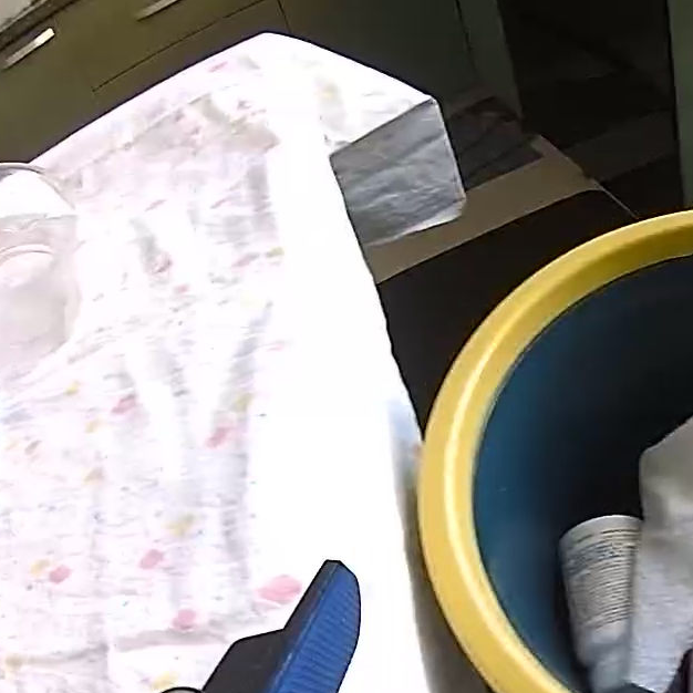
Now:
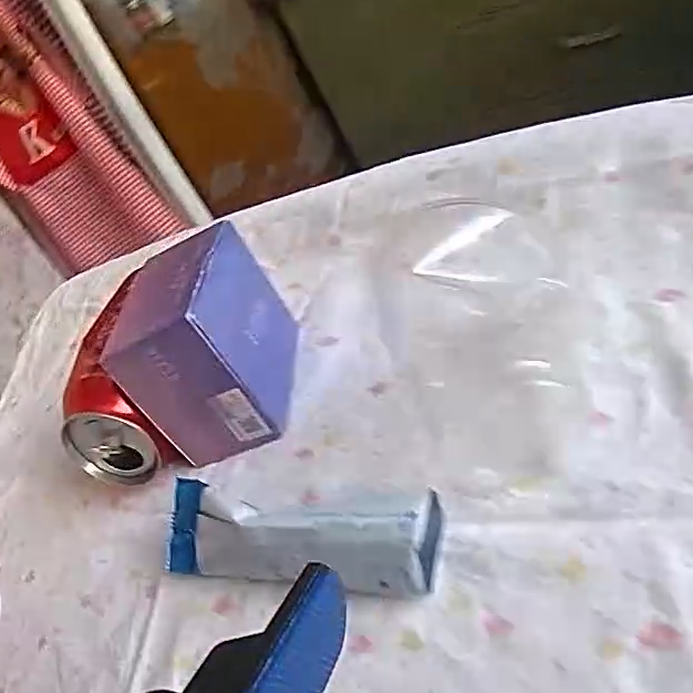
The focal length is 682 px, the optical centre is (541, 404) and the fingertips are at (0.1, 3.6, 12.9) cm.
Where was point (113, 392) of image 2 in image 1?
out of view
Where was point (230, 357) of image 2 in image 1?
out of view
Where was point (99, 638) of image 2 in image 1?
out of view
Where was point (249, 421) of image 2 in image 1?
out of view
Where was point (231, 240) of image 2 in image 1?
out of view
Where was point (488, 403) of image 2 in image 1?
[34, 318]
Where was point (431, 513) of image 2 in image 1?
out of view
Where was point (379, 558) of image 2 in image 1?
out of view
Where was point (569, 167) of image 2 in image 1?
[98, 150]
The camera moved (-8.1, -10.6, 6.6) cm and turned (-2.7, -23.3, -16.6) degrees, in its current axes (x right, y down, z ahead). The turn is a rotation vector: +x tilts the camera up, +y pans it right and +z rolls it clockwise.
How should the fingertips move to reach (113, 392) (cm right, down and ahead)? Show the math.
In image 1: out of view, so can't triangulate
Depth: about 26.4 cm
Right of the camera: about -19.3 cm
Down from the camera: about -0.5 cm
From the fingertips = (right, down, depth) - fingertips = (-19.3, -0.5, 26.4) - (0.1, 3.6, 12.9) = (-19.4, -4.1, 13.5) cm
Between the fingers? no
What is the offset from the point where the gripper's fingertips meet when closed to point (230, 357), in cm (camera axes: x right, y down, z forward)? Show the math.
In image 1: out of view, so can't triangulate
Depth: about 26.1 cm
Right of the camera: about -12.9 cm
Down from the camera: about -2.0 cm
From the fingertips = (right, down, depth) - fingertips = (-12.9, -2.0, 26.1) - (0.1, 3.6, 12.9) = (-13.0, -5.6, 13.2) cm
Between the fingers? no
